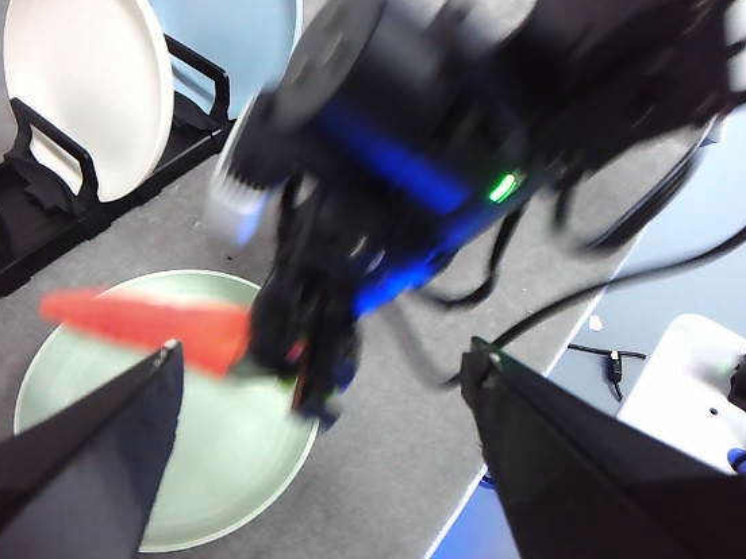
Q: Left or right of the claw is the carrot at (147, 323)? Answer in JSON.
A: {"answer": "left"}
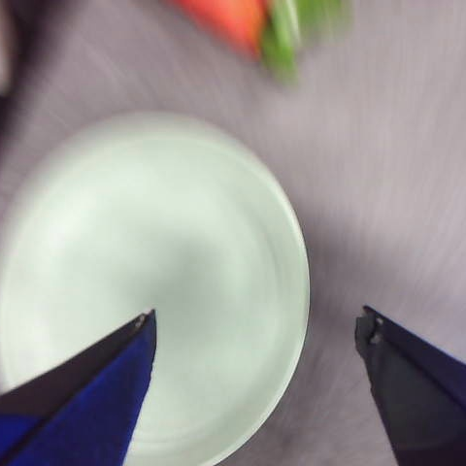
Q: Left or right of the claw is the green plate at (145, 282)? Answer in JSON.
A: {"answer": "left"}
